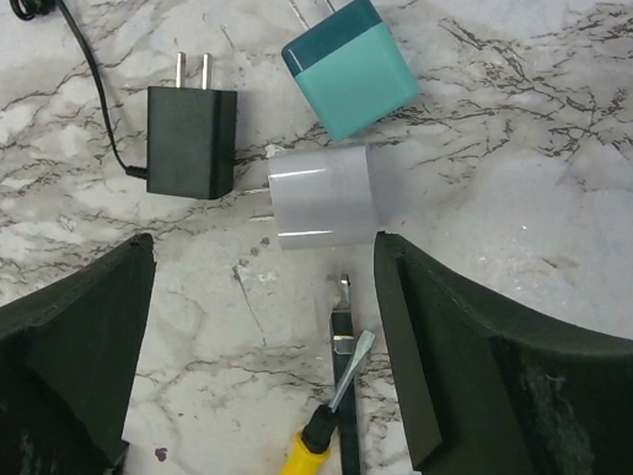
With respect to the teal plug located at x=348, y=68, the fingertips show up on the left side of the frame.
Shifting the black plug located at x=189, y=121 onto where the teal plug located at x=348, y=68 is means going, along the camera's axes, 0.066 m right, 0.018 m up and 0.021 m back.
